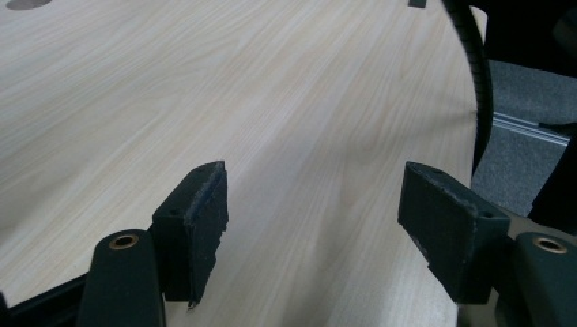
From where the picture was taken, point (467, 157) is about 207 mm away.
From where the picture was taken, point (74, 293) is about 62 mm away.
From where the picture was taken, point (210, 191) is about 84 mm away.
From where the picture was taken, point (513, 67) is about 1360 mm away.
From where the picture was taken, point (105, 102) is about 241 mm away.
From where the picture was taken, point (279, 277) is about 153 mm away.
